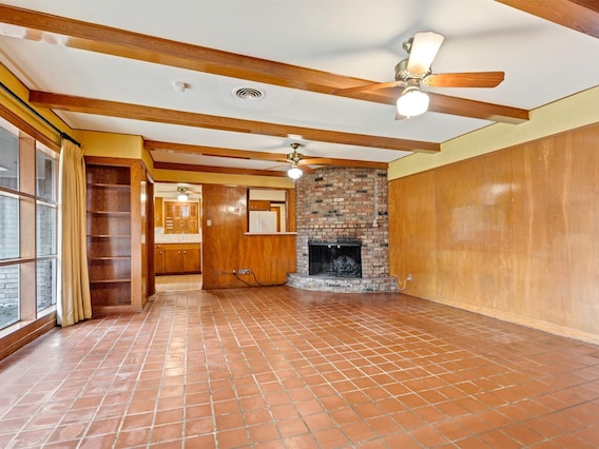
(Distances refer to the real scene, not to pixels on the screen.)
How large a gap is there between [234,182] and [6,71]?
164 inches

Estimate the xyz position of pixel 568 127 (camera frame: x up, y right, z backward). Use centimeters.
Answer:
(103, 285, -324)

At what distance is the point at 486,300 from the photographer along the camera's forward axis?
419 cm

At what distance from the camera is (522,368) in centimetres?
253

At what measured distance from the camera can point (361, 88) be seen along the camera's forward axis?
241cm

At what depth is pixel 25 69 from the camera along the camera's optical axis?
268 cm

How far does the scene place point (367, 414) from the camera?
6.26 ft

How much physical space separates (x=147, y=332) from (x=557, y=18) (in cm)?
446

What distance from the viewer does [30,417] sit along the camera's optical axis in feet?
6.21

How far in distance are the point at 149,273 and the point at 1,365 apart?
3.03m

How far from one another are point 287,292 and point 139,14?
4855 mm

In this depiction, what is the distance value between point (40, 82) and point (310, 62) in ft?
8.39

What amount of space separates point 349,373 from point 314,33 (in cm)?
257

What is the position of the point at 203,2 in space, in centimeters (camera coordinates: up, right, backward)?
(135, -59, -188)

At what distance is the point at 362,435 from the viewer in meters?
1.71

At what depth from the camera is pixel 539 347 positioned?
118 inches

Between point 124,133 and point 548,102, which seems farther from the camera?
point 124,133

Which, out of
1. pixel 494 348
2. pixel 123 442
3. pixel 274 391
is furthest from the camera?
pixel 494 348

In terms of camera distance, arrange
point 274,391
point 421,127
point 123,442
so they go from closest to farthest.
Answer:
point 123,442, point 274,391, point 421,127

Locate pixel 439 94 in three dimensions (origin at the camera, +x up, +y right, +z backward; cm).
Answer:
(132, 142, -312)

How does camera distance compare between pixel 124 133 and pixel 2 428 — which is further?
pixel 124 133

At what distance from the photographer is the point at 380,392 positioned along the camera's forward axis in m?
2.17
